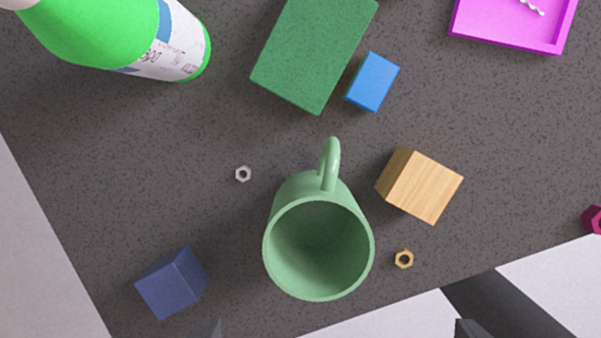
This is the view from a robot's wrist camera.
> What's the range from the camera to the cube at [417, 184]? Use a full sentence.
The z-distance from the camera to the cube at [417, 184] is 28.1 centimetres.
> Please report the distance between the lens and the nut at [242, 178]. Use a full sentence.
The nut at [242, 178] appears at a camera distance of 32.1 centimetres.
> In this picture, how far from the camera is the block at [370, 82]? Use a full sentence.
The block at [370, 82] has a depth from the camera of 28.5 centimetres.
